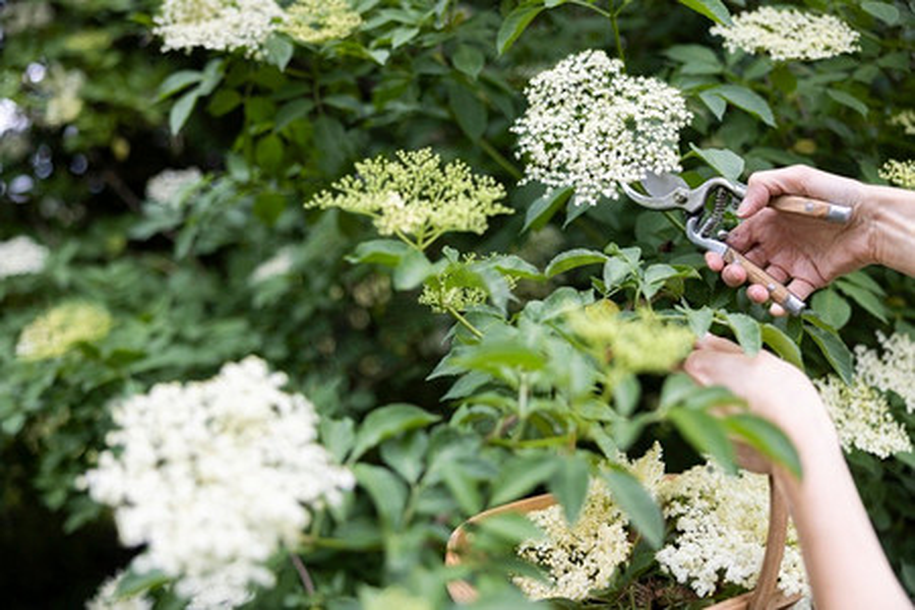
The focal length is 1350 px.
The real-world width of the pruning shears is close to 5.8 cm.
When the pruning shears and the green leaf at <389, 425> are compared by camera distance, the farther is the pruning shears.
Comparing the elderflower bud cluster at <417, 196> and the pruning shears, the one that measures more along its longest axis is the pruning shears.
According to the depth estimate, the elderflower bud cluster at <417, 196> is 100.6 cm from the camera.
